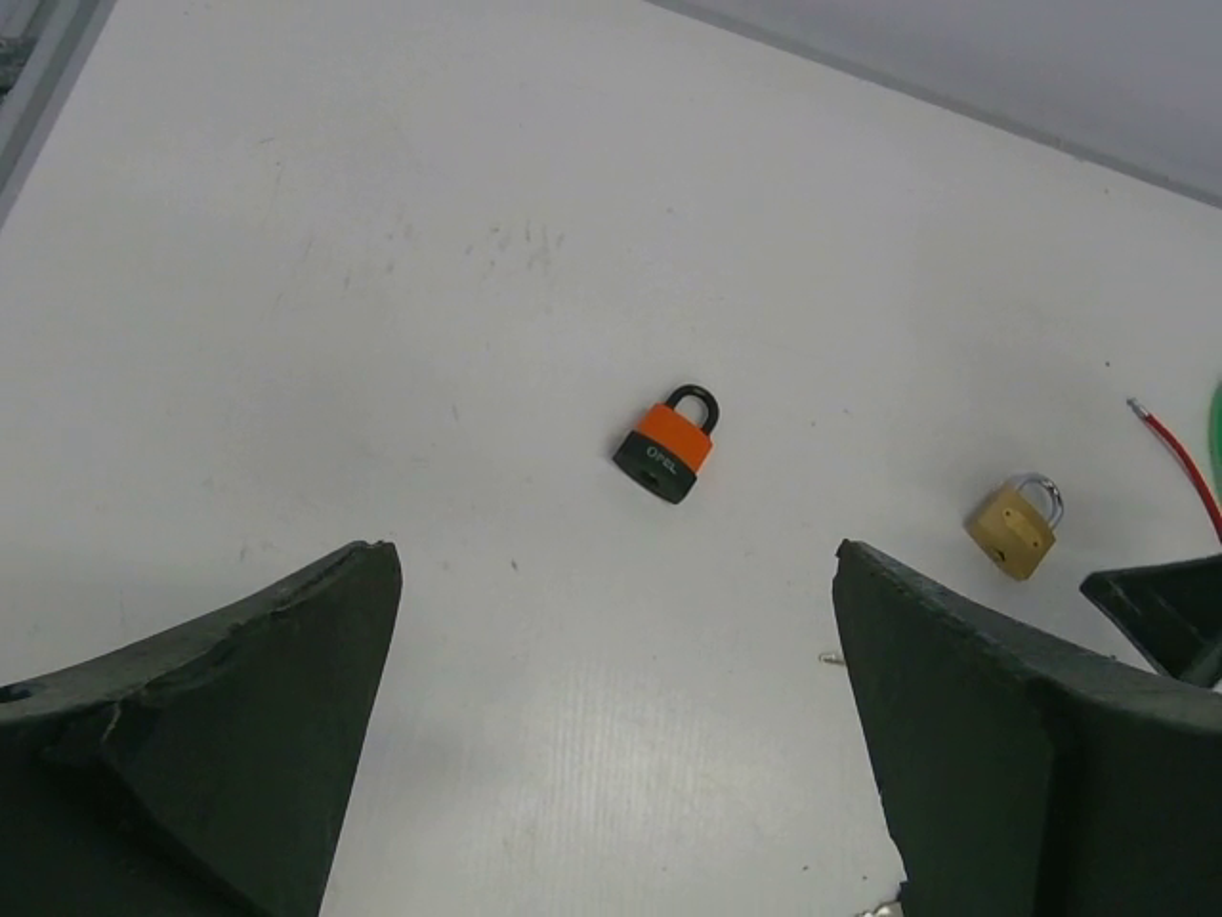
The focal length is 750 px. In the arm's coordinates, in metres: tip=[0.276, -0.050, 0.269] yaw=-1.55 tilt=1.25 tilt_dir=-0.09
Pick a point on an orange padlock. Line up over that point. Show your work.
Orange padlock: pixel (663, 453)
Going straight down, the gripper lands at: (473, 666)
Error right in the picture ≈ 0.092 m
Error up in the picture ≈ 0.114 m
Picture right, in the arm's axes = (cos(yaw), sin(yaw)) = (cos(-1.55), sin(-1.55)) = (0.021, -1.000)
Picture up, in the arm's axes = (-sin(yaw), cos(yaw)) = (1.000, 0.021)
Move = error right · picture right + error up · picture up = 0.092 · (0.021, -1.000) + 0.114 · (1.000, 0.021) = (0.116, -0.090) m
Goal = tip + move = (0.276, -0.050) + (0.116, -0.090) = (0.392, -0.140) m
Length of the move = √(0.116² + (-0.090)²) = 0.147 m
Lined up already (within 0.02 m)? 0.147 ≥ 0.02, so no
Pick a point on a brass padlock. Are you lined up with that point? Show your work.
Brass padlock: pixel (1012, 530)
Going straight down, the gripper lands at: (473, 666)
Error right in the picture ≈ 0.325 m
Error up in the picture ≈ 0.090 m
Picture right, in the arm's axes = (cos(yaw), sin(yaw)) = (cos(-1.55), sin(-1.55)) = (0.021, -1.000)
Picture up, in the arm's axes = (-sin(yaw), cos(yaw)) = (1.000, 0.021)
Move = error right · picture right + error up · picture up = 0.325 · (0.021, -1.000) + 0.090 · (1.000, 0.021) = (0.097, -0.323) m
Goal = tip + move = (0.276, -0.050) + (0.097, -0.323) = (0.373, -0.373) m
Length of the move = √(0.097² + (-0.323)²) = 0.337 m
Lined up (within 0.02 m)? 0.337 ≥ 0.02, so no
